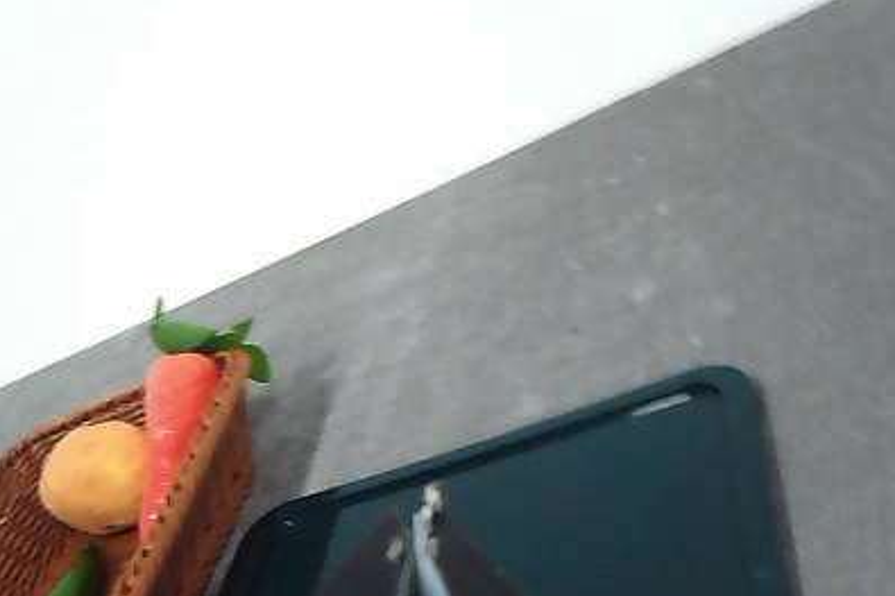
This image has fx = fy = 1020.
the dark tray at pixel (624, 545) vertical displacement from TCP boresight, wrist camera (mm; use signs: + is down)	137
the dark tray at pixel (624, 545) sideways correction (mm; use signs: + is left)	-79
